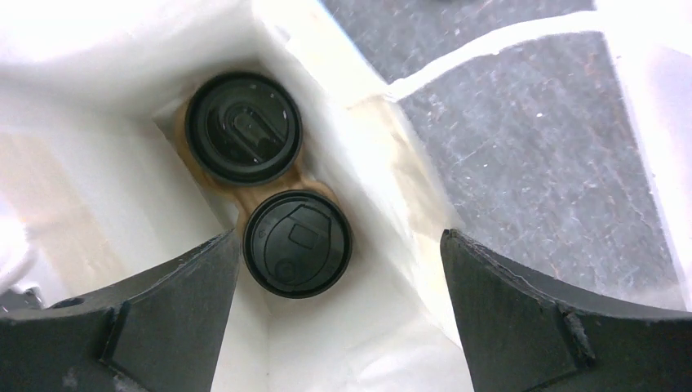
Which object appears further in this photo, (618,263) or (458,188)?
(618,263)

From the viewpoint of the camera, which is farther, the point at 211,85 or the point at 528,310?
the point at 211,85

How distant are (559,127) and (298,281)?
38.7cm

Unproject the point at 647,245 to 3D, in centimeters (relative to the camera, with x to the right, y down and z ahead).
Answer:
(43.6, 6.9, 50.3)

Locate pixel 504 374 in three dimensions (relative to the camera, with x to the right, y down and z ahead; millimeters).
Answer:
(42, 47, 92)

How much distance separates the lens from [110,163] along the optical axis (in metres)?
0.201

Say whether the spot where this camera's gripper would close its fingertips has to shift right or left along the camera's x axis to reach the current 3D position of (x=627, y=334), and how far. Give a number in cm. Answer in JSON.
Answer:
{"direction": "right", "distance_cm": 4.4}

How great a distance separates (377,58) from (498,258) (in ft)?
1.093

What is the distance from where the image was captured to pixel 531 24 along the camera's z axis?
1.388 ft

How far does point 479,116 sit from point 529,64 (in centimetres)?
9.1

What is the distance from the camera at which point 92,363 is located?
62 millimetres

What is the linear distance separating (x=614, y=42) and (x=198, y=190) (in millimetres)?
534

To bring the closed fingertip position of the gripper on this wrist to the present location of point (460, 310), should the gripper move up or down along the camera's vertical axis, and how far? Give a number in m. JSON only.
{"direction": "down", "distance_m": 0.024}

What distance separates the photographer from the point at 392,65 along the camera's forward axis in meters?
0.396

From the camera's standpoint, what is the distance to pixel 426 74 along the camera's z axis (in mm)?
404

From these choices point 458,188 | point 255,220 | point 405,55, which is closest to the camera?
point 255,220

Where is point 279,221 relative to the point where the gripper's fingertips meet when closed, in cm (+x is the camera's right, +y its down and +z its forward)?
(-4.9, 0.2, 12.7)

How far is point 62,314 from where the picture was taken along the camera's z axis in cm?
6.2

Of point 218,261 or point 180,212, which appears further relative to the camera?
point 180,212

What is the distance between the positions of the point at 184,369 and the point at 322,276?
0.187m

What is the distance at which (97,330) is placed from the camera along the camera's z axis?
0.206 feet

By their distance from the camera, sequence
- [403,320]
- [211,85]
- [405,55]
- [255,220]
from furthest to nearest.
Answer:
[405,55] → [255,220] → [211,85] → [403,320]

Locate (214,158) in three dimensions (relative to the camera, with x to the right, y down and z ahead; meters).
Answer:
(-0.094, -0.028, 0.255)

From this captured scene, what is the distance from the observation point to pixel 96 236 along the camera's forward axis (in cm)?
16.7

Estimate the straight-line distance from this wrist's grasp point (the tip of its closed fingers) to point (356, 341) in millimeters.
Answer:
110

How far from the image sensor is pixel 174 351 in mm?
91

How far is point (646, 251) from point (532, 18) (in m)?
0.370
